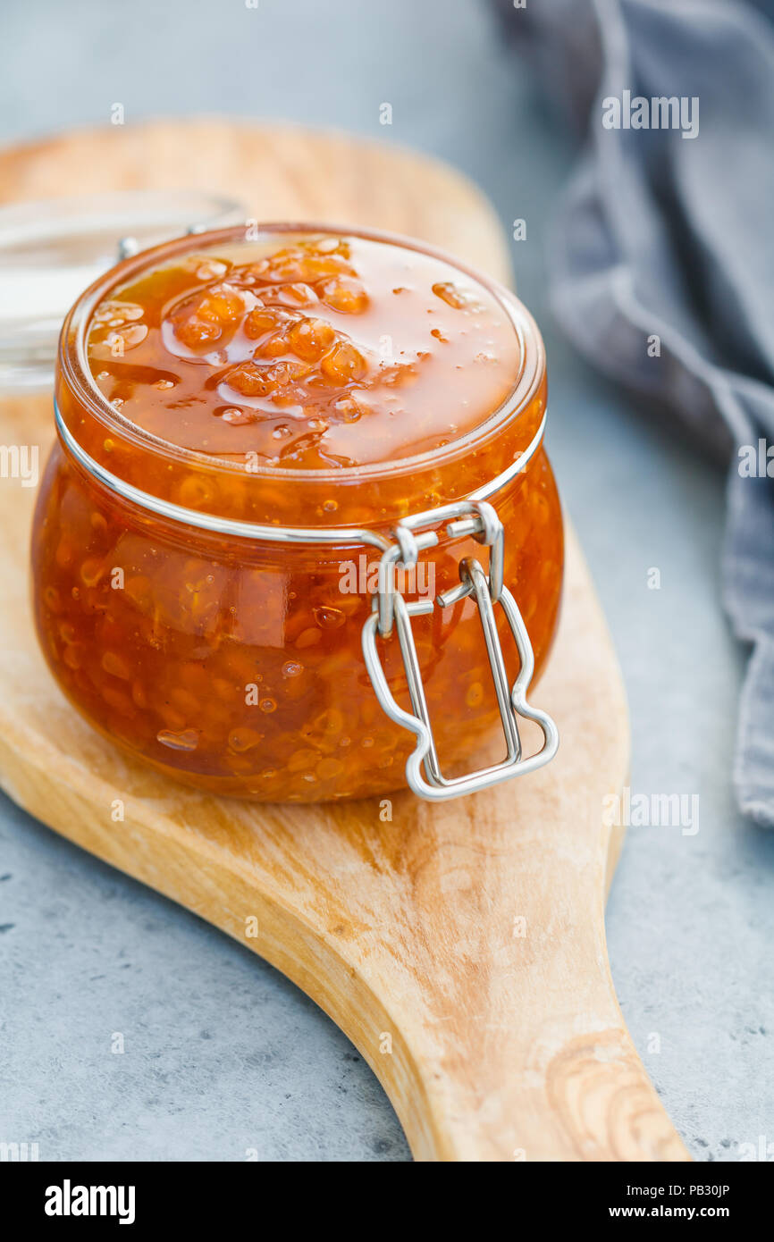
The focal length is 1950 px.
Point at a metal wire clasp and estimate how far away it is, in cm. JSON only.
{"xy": [484, 602], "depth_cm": 36.6}
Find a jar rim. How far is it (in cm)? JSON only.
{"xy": [279, 474], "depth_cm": 35.9}
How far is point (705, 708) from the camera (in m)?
0.477
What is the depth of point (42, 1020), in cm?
39.8
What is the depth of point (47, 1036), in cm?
39.5
